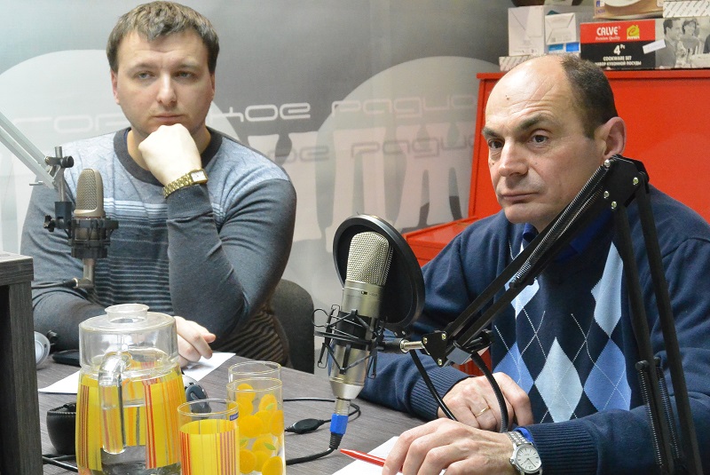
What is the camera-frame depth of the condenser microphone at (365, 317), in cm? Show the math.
Edge pixels: (369, 215), (334, 446)
True size across the line of sight ≈ 29.1 cm
Size in the image = √((369 − 334)² + (446 − 215)²) = 234 px
Focal length ≈ 1460 px
Distance from the camera = focal length × true size / size in the image = 1460 × 29.1 / 234 = 181.6 cm
